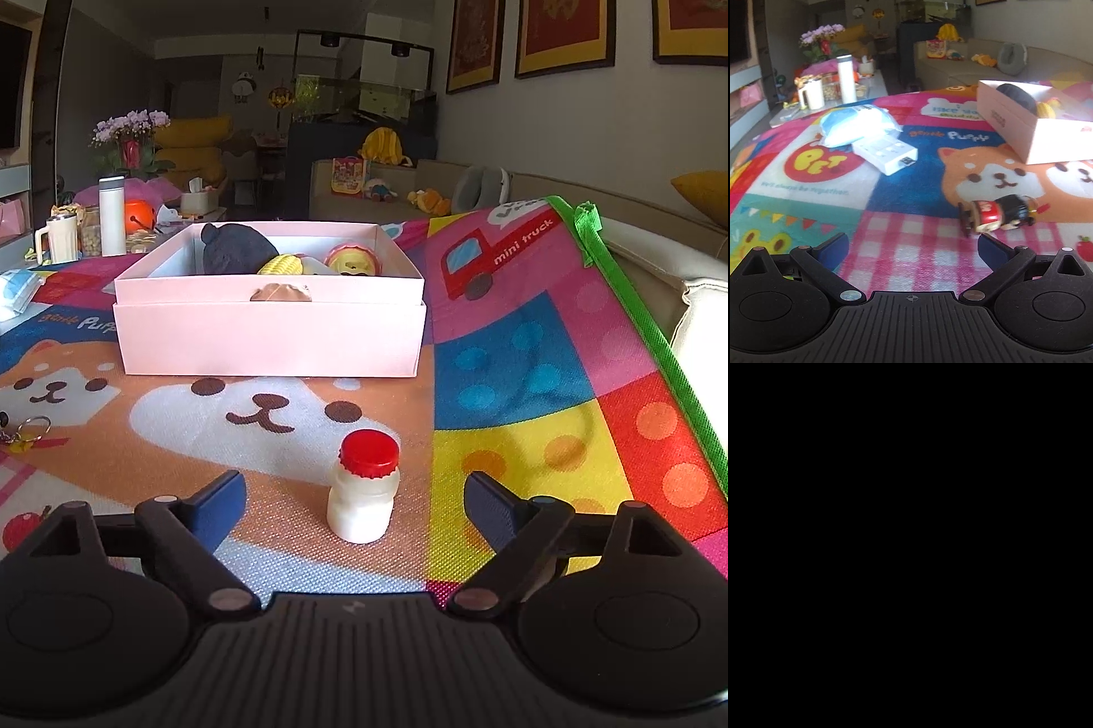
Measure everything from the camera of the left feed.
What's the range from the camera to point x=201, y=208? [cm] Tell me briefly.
Somewhere near 156.7cm.
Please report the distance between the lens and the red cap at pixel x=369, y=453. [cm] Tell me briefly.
Maybe 14.6cm.
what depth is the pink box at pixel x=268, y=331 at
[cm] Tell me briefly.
Around 25.3cm.
